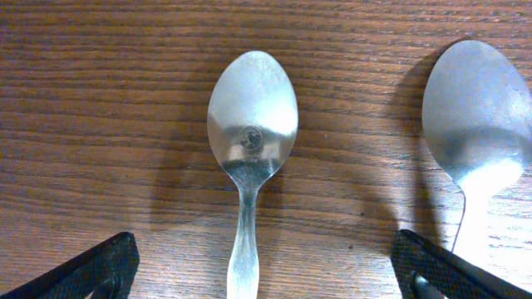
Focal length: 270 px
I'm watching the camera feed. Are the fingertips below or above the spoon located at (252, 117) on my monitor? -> The fingertips appear below the spoon located at (252, 117) in the photo.
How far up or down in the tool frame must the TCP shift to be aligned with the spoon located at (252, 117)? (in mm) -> It's 44 mm up.
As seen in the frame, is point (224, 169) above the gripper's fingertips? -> Yes.
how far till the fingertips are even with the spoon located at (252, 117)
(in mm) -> The spoon located at (252, 117): 10 mm.
